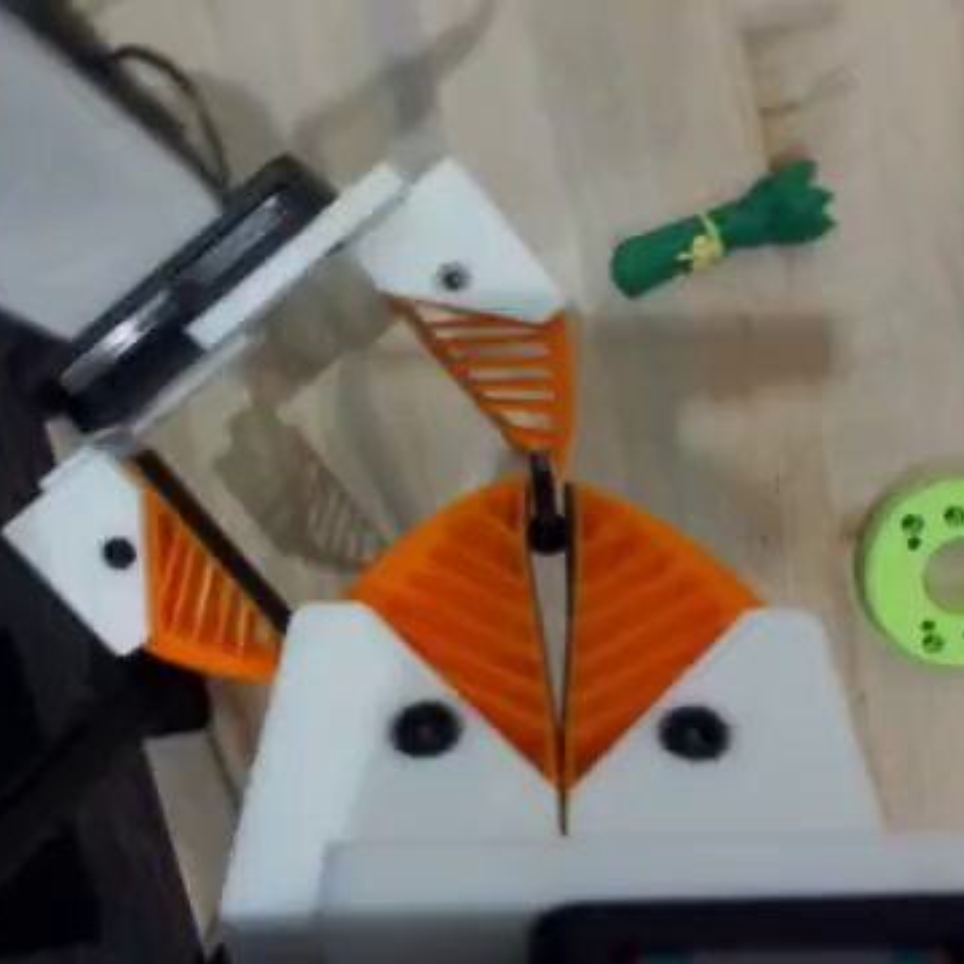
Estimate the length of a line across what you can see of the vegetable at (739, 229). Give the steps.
Physical size ~ 9.7 cm
Endpoints: (616, 289), (826, 189)
Apparent size = sqrt((826 - 616)**2 + (289 - 189)**2) = 233 px
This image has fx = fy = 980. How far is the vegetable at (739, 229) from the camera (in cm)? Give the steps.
Depth = focal length * physical size / apparent size = 980 * 9.7 / 233 = 40.8 cm
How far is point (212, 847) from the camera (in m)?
0.499
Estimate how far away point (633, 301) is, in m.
0.451
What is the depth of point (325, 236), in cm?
26.1
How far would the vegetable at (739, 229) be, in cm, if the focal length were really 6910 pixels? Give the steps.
Depth = focal length * physical size / apparent size = 6910 * 9.7 / 233 = 287.7 cm
